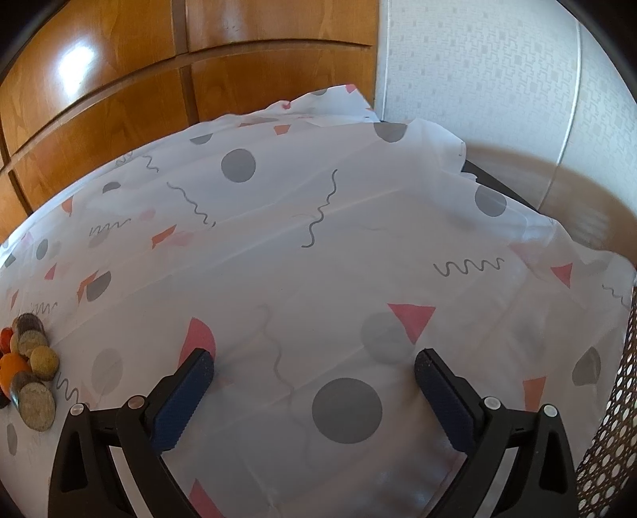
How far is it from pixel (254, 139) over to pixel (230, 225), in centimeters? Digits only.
15.4
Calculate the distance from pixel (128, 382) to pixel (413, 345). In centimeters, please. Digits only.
15.5
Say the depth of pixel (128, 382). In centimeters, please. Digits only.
9.7
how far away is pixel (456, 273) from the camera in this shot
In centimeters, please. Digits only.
14.4
